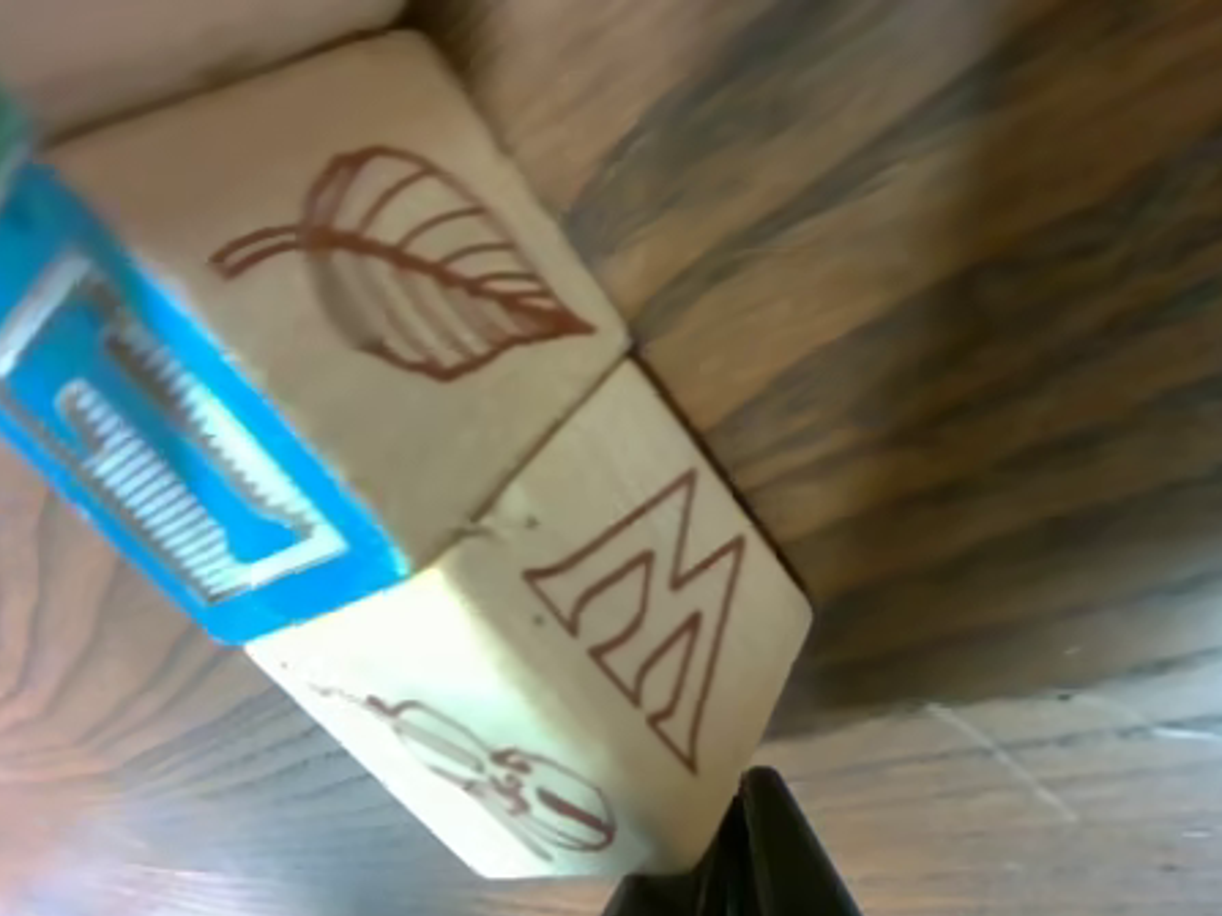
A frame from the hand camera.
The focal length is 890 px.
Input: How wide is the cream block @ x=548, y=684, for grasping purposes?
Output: Roughly 39 millimetres.
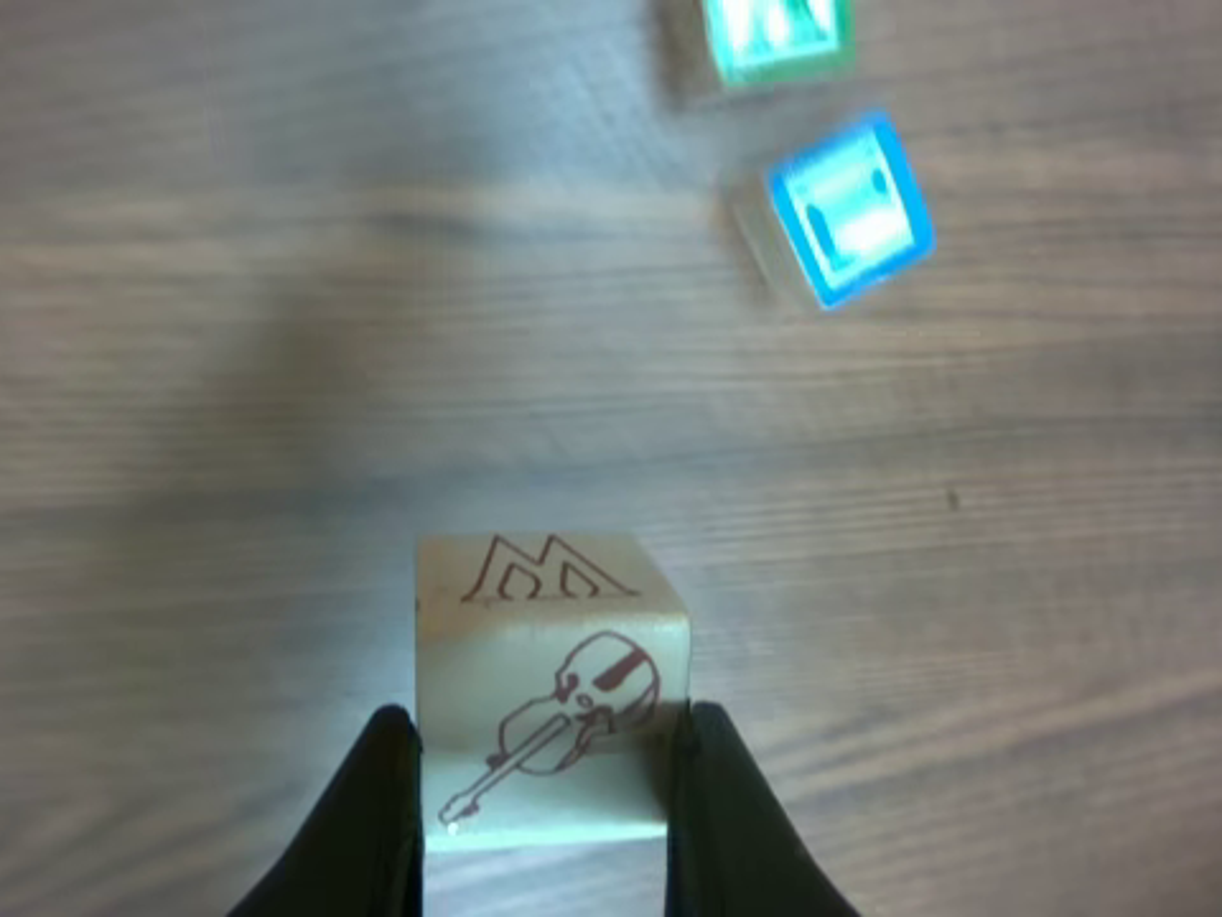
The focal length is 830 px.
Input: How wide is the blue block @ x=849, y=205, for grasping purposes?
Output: Roughly 30 millimetres.
